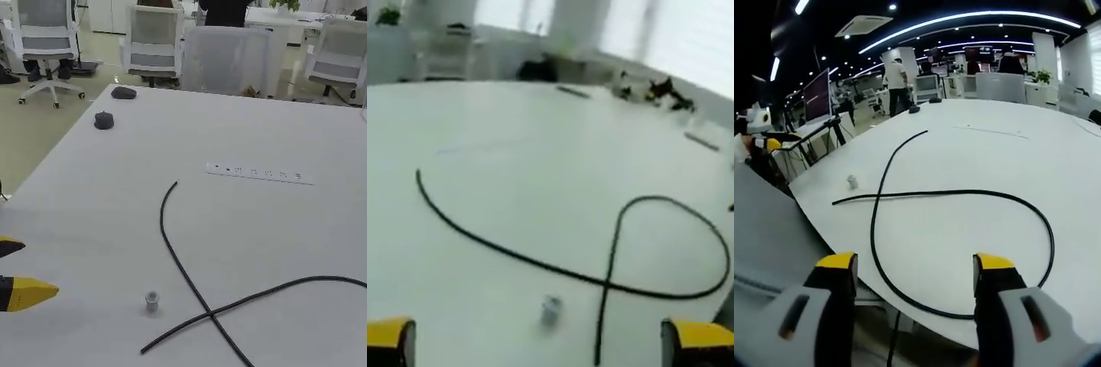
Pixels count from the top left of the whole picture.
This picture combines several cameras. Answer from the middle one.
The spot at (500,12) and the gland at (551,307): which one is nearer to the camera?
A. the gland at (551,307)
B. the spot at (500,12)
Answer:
A
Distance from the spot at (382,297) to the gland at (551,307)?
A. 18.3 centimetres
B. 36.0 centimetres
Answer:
A
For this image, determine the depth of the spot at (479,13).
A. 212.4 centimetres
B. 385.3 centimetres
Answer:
B
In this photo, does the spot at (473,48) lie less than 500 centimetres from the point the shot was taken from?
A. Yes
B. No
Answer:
A
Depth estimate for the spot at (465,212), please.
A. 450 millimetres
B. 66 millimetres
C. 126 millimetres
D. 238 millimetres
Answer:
A
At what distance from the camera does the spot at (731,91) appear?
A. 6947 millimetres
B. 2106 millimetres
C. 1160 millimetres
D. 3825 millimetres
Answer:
B
